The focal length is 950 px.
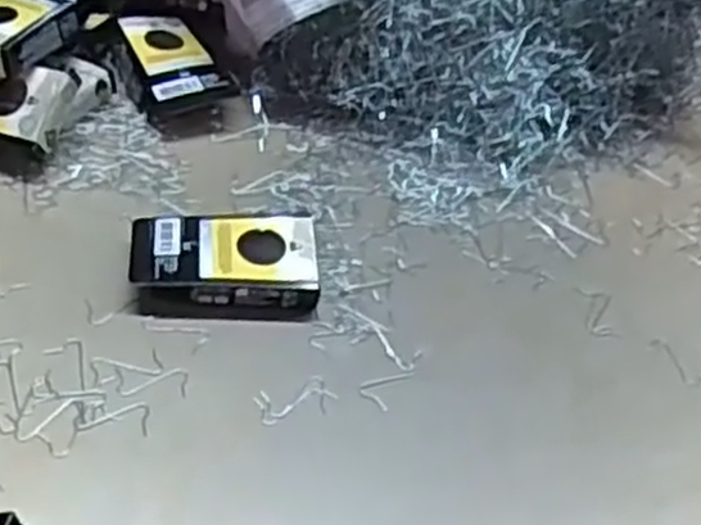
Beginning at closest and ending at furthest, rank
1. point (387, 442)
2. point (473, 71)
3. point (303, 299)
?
1. point (387, 442)
2. point (303, 299)
3. point (473, 71)

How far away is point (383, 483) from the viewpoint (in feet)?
1.423

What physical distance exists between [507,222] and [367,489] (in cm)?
22.3

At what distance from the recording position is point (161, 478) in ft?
1.374

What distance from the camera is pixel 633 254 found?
0.592 meters

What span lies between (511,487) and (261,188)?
23.7cm

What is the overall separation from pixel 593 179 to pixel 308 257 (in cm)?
23.2

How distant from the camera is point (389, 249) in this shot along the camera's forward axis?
21.84 inches

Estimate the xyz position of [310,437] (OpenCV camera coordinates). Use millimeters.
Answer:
(-19, 83, 448)

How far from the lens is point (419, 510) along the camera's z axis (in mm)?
425

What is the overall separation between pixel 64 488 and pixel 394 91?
332mm

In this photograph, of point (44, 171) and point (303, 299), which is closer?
point (303, 299)

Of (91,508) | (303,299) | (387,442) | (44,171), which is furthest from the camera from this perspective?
(44,171)

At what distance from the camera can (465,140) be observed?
0.624 metres

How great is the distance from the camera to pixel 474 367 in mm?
497

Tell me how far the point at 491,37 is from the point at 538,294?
0.567 ft

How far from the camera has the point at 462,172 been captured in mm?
615

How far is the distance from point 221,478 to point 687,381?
0.260 m

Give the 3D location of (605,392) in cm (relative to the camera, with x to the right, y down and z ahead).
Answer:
(13.4, 6.9, 50.6)

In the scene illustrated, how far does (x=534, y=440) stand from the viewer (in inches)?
18.56

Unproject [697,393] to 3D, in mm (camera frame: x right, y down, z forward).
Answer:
(184, 70, 515)

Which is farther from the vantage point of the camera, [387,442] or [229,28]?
[229,28]

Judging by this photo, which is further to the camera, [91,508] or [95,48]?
[95,48]
